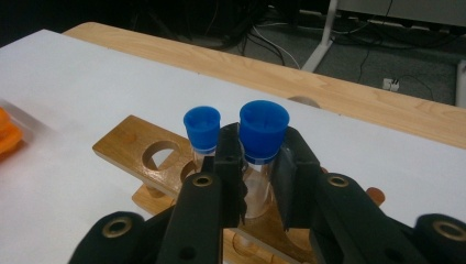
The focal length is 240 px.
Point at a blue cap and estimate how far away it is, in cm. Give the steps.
Pixel: (201, 119)
Opposite edges: (201, 106), (201, 153)
Span in the image = 153 − 106 = 47 px
Physical span ≈ 1.9 cm
Depth = focal length × physical span ÷ span in the image = 240 × 1.9 ÷ 47 = 9.7 cm
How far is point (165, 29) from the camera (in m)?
1.458
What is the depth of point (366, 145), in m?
0.244
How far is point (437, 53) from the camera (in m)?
1.457
